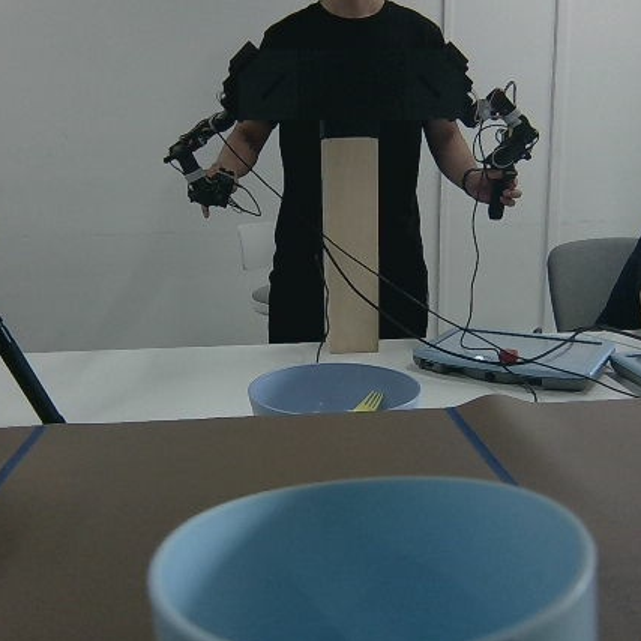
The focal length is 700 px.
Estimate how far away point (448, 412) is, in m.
0.690
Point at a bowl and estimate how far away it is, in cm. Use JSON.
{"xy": [317, 386], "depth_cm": 87.0}
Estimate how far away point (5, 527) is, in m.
0.483
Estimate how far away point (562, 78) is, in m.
2.526
